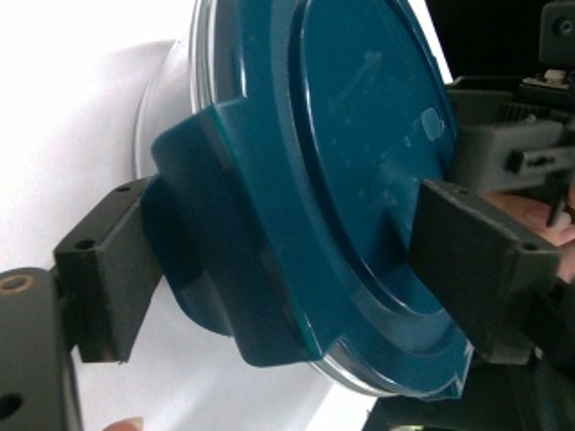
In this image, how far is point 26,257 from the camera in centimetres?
9.7

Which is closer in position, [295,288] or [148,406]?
[295,288]

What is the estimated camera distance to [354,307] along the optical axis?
3.32 inches

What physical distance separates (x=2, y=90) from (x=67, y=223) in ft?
0.13

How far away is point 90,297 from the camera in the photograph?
63mm

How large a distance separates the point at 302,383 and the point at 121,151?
0.12 meters

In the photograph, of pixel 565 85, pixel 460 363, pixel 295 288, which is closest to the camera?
pixel 295 288

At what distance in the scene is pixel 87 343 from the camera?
66 millimetres

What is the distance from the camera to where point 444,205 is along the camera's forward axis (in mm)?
87

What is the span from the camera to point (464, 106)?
0.21 meters

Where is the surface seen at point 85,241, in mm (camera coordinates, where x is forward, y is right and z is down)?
(64, -34, 4)

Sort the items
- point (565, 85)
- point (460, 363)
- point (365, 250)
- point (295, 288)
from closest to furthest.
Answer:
point (295, 288), point (365, 250), point (460, 363), point (565, 85)

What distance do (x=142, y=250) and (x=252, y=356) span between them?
0.03 meters

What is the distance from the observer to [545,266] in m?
0.07

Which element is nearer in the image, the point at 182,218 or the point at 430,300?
the point at 182,218

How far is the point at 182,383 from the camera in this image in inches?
4.91

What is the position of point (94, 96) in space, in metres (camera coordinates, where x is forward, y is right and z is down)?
(0.121, -0.062, -0.038)

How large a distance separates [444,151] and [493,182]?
2.0 cm

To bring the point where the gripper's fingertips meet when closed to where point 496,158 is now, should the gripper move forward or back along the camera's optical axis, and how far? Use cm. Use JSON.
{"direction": "forward", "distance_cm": 3.1}

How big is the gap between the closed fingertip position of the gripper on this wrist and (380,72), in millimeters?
46

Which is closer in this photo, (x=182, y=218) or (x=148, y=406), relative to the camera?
(x=182, y=218)

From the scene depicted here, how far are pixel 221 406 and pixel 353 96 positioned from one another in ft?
0.36

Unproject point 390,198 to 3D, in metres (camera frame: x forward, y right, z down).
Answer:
(0.099, 0.026, -0.004)

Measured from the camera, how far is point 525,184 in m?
0.15

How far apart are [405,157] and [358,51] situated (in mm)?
35

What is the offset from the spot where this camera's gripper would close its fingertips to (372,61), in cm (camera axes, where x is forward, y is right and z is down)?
(0.1, 2.6, -3.8)

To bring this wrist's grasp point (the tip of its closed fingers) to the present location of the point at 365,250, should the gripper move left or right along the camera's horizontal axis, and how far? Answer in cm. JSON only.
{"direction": "right", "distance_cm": 2.0}
